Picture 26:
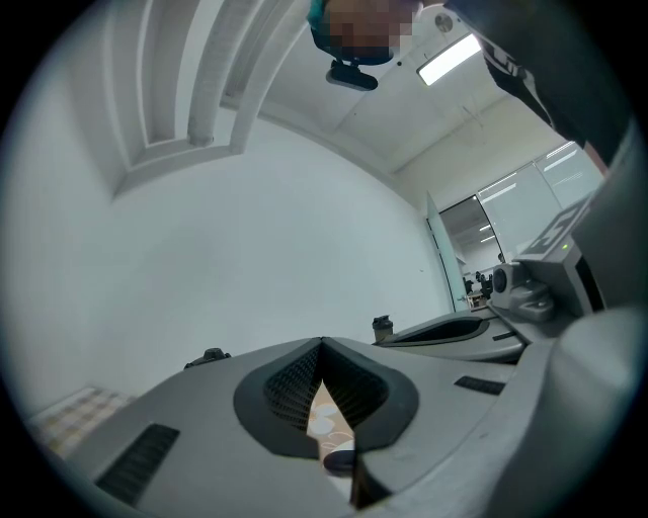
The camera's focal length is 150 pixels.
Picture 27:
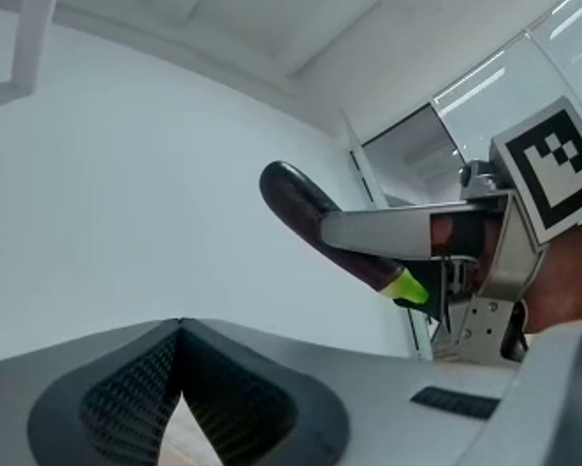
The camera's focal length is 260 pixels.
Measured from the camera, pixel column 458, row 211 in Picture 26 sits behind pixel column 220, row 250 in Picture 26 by 178.1 cm.
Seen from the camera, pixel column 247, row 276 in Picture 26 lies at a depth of 56.2 cm.
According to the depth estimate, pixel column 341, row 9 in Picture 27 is 246.3 cm from the camera.
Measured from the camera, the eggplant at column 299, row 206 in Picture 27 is 21.6 cm away.
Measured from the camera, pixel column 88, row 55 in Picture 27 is 80.3 cm away.
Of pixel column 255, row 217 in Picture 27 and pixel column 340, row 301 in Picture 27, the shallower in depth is pixel column 255, row 217 in Picture 27.
